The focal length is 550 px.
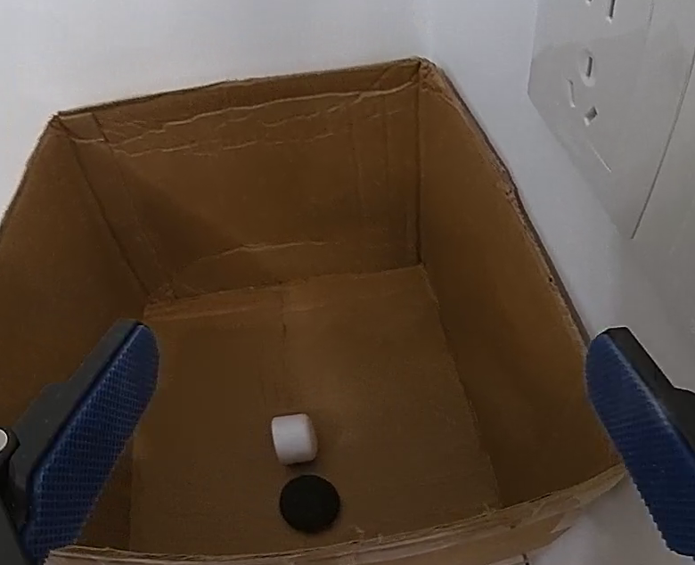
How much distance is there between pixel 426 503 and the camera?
359 mm

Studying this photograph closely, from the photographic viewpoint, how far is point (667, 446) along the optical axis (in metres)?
0.079

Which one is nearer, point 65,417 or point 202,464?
point 65,417

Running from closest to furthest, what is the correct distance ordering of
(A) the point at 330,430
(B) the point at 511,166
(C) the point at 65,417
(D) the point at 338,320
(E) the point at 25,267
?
(C) the point at 65,417, (B) the point at 511,166, (E) the point at 25,267, (A) the point at 330,430, (D) the point at 338,320

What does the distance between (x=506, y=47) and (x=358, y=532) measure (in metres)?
0.314

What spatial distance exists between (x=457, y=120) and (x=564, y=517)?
0.727ft

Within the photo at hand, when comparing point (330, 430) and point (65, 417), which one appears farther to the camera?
point (330, 430)

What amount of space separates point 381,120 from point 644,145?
0.265 m

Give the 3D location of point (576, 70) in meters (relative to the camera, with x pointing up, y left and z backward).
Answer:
(0.066, -0.075, -0.157)

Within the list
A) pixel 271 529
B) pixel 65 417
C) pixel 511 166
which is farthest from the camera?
pixel 271 529

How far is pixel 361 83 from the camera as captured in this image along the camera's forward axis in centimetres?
35.3

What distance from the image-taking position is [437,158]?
0.362 metres

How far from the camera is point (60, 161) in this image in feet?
1.115

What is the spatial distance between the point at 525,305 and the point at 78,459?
0.696 ft

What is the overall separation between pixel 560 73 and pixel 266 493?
331 mm

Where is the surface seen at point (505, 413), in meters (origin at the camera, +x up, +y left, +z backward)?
(-0.081, -0.092, -0.311)

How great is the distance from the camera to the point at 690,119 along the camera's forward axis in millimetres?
108

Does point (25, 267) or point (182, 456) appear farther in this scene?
point (182, 456)

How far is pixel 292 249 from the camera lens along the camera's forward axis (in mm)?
467

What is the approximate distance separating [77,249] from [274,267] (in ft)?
0.580

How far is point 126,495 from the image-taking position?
1.206 ft

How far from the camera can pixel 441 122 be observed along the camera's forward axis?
0.333 meters

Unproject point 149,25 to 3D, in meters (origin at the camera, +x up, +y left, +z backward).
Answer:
(0.162, 0.132, -0.312)
